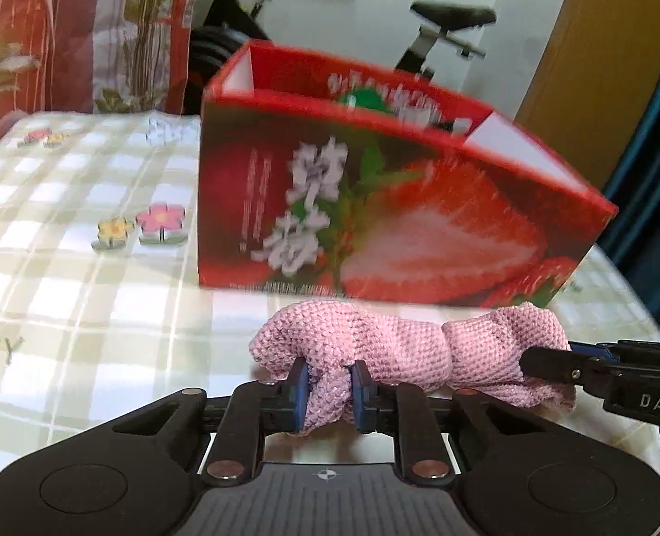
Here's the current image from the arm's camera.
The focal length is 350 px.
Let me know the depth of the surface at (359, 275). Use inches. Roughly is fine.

9 inches

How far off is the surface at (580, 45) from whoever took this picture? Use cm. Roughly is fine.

49 centimetres

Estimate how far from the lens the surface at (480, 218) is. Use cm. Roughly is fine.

20 centimetres

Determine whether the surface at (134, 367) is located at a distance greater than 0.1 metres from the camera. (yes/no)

yes

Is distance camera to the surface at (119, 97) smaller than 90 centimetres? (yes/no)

yes

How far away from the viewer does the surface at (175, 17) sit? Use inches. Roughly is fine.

26 inches

